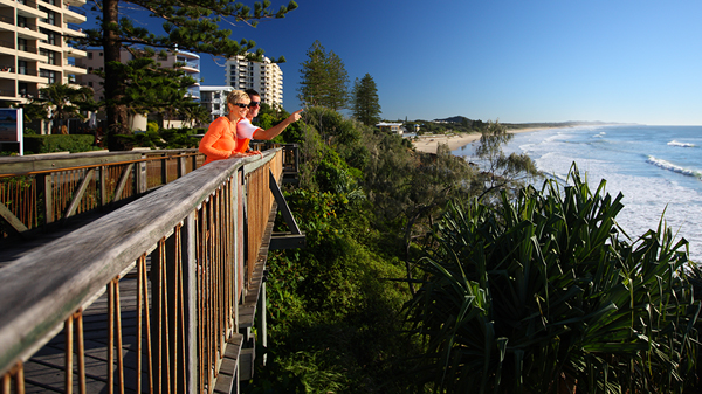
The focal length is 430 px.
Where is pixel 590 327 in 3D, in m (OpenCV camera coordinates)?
(1.76, 0.96, 3.18)

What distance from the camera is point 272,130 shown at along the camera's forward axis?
3.20 m

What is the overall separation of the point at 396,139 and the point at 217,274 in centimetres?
2767

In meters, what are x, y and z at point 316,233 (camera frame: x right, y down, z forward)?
(-0.76, 0.80, 9.52)

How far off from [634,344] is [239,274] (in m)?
2.84

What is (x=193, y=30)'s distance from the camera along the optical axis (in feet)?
36.7

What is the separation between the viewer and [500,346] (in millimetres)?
3123

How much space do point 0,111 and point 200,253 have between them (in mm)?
13021

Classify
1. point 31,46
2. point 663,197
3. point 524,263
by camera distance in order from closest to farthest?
1. point 524,263
2. point 663,197
3. point 31,46

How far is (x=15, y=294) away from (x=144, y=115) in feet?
44.1

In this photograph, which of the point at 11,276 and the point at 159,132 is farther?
the point at 159,132

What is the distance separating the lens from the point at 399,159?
19.8 m

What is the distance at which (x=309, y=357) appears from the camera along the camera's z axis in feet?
19.8

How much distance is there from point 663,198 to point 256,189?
96.5 ft

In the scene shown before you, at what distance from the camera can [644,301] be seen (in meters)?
3.41

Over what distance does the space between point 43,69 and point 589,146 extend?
6546cm

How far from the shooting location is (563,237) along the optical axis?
4.08 m

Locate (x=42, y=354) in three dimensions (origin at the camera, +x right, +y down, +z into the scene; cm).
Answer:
(-151, 77, 212)

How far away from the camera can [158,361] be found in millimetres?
1114

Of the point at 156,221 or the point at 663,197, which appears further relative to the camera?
the point at 663,197

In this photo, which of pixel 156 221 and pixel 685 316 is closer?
pixel 156 221

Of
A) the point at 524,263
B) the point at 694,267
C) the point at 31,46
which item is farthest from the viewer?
the point at 31,46

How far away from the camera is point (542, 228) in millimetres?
3771
